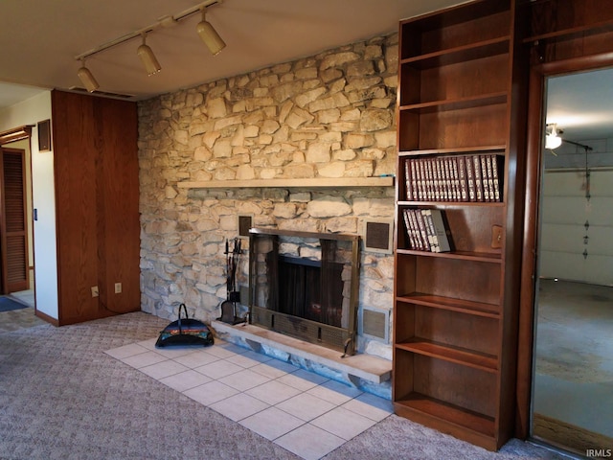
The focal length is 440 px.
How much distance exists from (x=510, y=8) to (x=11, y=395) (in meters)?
3.74

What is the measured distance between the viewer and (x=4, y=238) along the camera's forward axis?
5.93m

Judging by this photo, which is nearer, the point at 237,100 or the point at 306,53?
the point at 306,53

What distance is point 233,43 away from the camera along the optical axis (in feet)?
9.81

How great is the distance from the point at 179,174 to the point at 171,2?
88.6 inches

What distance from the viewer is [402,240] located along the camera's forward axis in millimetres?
2643

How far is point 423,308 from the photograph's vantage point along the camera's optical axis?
276cm

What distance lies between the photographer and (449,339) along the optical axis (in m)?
2.66

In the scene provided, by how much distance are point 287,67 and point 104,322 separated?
10.4ft

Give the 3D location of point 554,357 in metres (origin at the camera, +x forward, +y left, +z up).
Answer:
(3.69, -2.06, -1.07)

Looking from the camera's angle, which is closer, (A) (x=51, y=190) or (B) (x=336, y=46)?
(B) (x=336, y=46)

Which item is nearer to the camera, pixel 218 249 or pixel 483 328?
pixel 483 328

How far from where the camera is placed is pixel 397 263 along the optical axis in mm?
2633

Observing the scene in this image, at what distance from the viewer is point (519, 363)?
2422 mm

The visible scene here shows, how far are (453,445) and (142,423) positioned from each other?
1759 millimetres

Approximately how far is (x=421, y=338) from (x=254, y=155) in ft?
6.45

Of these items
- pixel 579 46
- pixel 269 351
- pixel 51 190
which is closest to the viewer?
pixel 579 46

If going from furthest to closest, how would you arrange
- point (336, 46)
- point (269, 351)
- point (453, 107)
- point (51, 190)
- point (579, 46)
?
point (51, 190) > point (269, 351) > point (336, 46) > point (453, 107) > point (579, 46)

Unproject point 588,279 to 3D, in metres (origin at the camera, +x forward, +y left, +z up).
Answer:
(6.05, -3.86, -0.67)

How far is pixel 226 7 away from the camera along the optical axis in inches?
94.0

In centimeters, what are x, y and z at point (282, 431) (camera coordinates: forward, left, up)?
(250, 14, -114)

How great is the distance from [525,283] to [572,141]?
462 centimetres

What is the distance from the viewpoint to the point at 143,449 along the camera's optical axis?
2.31 m
